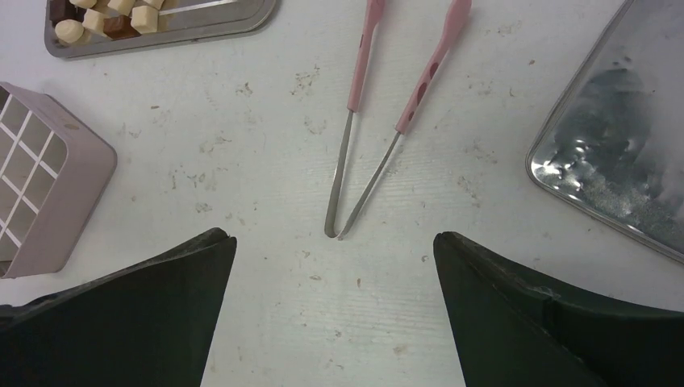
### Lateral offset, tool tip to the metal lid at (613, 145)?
Maybe 0.210 m right.

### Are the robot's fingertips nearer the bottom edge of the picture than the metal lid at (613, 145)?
Yes.

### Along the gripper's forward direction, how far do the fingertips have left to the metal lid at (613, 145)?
Roughly 0.113 m.

